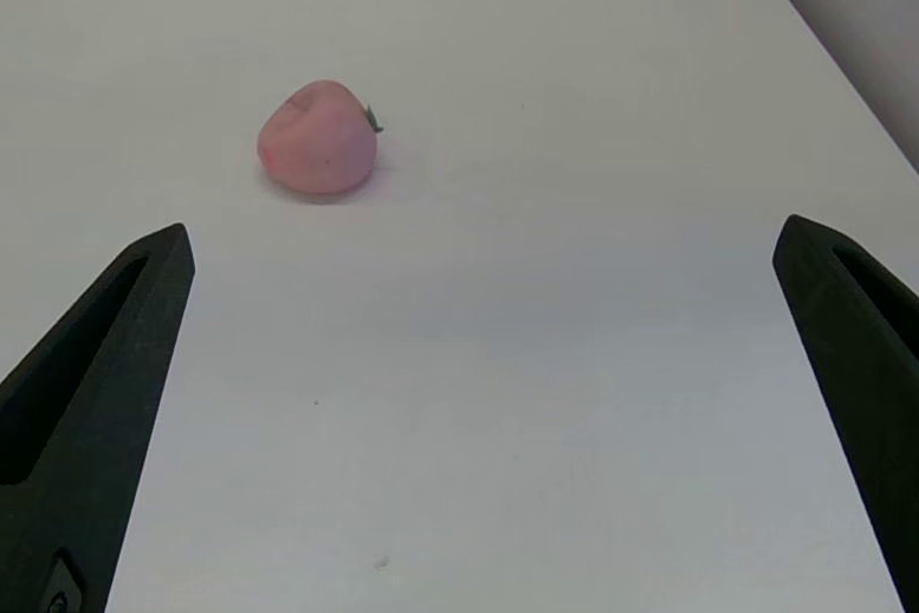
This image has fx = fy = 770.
Query: Hit the peach sideways toward the nearest side edge of the frame. Which way is that, left or right?
(A) right
(B) left
Result: B
Query: If the image were cropped to keep only x >= width / 2, would the peach be cut out?
(A) no
(B) yes
Result: B
